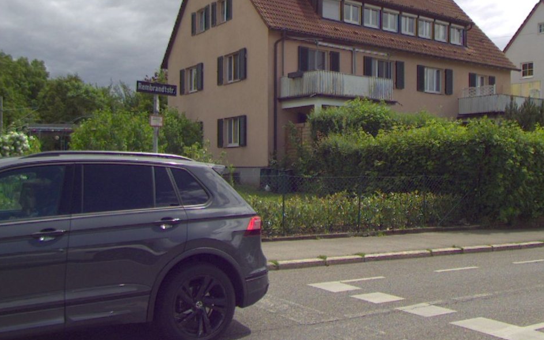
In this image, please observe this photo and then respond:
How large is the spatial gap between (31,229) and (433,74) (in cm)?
2858

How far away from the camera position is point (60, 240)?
4.35 metres

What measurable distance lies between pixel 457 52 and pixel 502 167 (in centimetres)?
1682

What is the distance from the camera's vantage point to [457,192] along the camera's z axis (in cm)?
1571

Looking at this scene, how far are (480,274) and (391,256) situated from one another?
2.16 meters

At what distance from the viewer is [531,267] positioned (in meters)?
8.98

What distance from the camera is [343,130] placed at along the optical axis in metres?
18.8

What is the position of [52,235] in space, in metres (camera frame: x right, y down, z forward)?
(-1.68, 0.48, 4.36)

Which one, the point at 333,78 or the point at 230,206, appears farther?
the point at 333,78

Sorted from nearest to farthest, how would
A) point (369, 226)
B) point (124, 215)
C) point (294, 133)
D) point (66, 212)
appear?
1. point (66, 212)
2. point (124, 215)
3. point (369, 226)
4. point (294, 133)

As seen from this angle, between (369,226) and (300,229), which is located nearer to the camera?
(300,229)

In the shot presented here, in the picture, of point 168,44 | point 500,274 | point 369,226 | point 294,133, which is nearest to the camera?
point 500,274

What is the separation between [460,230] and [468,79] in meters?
19.8

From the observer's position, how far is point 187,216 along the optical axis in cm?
490

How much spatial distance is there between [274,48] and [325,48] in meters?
2.81

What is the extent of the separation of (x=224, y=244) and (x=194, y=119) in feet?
63.7

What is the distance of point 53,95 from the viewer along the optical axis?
1752 inches

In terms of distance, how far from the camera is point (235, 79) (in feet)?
84.2

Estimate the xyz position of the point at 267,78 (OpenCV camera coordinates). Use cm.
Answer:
(-20, -369, 2380)

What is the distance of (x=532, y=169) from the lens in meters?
15.6

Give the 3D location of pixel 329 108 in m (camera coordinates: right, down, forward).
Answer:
(2.13, -2.16, 20.75)

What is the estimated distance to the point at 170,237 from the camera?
4.84 m

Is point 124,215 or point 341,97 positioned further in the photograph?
point 341,97
